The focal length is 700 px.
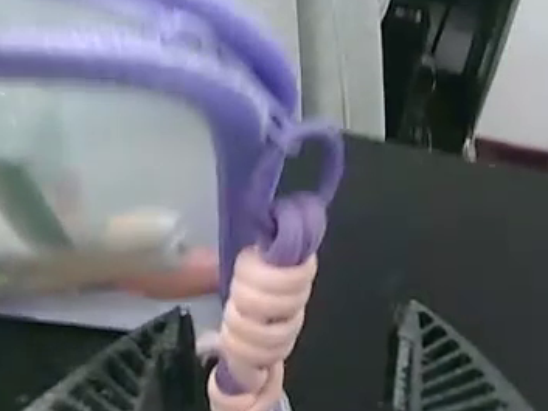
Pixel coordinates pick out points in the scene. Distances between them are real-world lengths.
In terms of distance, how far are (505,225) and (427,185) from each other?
0.04 m

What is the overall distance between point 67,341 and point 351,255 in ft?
0.43

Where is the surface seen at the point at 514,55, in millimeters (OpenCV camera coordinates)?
(548, -344, 1634)

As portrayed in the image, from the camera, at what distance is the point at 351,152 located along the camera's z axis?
0.39m

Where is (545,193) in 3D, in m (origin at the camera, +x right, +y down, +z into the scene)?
(0.142, -0.006, 0.375)

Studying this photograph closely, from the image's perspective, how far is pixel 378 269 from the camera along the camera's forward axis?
323mm

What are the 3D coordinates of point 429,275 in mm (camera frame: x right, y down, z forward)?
(70, 32, 322)

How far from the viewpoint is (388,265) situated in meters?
0.32

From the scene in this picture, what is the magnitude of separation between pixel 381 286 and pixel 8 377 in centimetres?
15.9

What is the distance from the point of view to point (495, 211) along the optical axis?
0.36m

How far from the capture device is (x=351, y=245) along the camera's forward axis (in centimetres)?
33.4

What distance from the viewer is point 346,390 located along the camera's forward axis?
0.889 feet

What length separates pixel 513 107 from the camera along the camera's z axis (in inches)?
67.43

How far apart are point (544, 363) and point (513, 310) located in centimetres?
2.8

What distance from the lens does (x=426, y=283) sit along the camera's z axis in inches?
12.54

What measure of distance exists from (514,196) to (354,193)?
8.3cm

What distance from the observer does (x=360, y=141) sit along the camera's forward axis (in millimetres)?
399
